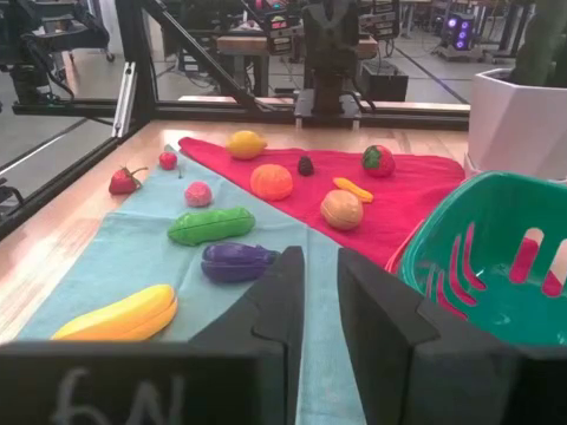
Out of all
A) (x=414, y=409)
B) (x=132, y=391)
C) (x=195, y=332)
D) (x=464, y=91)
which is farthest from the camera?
(x=464, y=91)

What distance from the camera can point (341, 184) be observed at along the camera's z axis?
498 millimetres

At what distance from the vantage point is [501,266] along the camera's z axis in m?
0.355

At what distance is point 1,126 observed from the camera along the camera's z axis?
10.503 ft

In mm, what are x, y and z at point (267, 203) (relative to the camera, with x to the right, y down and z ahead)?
(-20, -11, 468)

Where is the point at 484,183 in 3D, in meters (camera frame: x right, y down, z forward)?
(0.168, -0.024, 0.319)

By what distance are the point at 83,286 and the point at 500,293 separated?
368mm

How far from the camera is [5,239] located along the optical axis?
406mm

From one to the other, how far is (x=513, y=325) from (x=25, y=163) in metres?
2.958

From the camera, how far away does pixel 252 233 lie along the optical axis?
0.412 meters

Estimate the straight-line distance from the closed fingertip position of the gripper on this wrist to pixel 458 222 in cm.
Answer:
23.3

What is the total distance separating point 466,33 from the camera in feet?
16.157

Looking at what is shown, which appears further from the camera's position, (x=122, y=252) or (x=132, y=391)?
(x=122, y=252)

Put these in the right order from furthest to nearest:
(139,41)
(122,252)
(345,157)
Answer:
(139,41) > (345,157) > (122,252)

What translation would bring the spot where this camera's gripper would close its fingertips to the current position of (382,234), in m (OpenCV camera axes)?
(0.095, 0.005, 0.299)

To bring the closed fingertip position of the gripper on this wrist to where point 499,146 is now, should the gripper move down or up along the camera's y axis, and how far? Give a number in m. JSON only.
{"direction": "up", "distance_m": 0.099}

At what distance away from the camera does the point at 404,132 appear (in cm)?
70.4

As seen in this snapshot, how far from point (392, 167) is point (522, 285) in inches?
9.22

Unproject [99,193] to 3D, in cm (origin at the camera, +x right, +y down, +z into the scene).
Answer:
(-24.0, -2.6, 49.7)

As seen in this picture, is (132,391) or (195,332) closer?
(132,391)

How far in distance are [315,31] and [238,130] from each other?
24.9 cm

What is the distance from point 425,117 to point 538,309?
481mm

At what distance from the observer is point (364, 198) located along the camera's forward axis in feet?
1.545

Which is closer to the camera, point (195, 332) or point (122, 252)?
point (195, 332)

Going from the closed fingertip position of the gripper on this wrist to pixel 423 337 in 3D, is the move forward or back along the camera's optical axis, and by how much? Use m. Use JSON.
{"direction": "back", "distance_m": 0.048}

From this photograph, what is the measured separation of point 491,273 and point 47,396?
1.267ft

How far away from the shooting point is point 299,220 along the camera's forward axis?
17.00 inches
